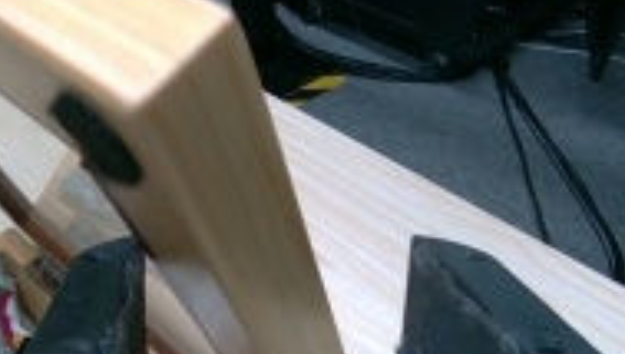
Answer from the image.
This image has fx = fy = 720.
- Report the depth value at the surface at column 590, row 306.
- 44.3 centimetres
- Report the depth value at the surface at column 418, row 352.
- 9.9 centimetres
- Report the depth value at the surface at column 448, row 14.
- 175.7 centimetres
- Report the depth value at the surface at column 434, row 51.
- 182.7 centimetres
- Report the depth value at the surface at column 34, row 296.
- 32.0 centimetres
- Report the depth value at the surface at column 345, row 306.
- 42.2 centimetres
